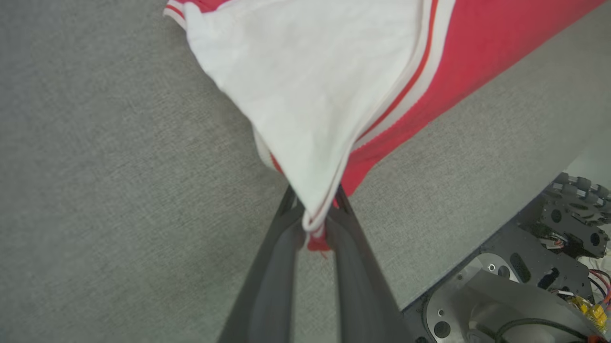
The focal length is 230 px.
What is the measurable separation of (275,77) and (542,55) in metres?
0.228

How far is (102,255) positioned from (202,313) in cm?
6.8

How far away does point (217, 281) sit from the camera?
0.140 metres

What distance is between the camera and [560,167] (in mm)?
196

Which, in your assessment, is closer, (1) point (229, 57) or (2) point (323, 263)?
(1) point (229, 57)

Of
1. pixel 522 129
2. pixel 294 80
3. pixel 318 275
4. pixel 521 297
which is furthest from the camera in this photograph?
pixel 521 297

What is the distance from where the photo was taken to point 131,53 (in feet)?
0.453

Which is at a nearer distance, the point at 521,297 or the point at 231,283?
the point at 231,283

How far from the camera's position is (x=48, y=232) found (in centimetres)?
12.6

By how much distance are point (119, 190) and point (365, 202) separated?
0.152 m

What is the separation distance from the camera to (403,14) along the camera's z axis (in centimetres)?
13.4

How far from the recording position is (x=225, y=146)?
0.467ft

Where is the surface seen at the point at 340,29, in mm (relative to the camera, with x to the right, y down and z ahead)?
(19, -76, 131)

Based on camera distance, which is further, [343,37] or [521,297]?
[521,297]

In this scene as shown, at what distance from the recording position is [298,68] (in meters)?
0.126

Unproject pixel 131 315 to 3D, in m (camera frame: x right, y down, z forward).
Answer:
(-0.104, 0.091, 0.132)

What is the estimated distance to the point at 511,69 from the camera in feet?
0.586

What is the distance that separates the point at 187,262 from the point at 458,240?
0.191m

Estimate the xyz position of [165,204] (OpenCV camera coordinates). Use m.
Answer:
(-0.084, 0.025, 0.136)

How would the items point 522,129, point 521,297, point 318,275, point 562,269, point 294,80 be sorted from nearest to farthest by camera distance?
point 294,80, point 318,275, point 522,129, point 521,297, point 562,269

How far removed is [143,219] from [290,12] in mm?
148

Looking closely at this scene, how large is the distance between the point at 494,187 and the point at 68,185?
0.290 m

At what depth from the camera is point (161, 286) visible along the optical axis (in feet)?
0.442
